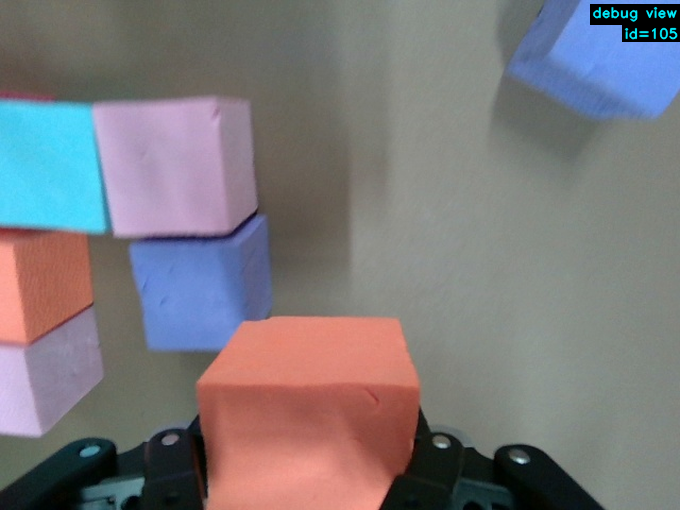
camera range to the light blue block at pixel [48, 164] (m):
0.20
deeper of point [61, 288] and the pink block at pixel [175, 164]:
point [61, 288]
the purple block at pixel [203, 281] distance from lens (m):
0.21
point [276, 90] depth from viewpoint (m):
0.24
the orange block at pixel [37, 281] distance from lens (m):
0.23
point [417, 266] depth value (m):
0.27
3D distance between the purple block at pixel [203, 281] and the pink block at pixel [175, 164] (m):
0.06
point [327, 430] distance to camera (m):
0.11
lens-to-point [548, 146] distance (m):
0.24
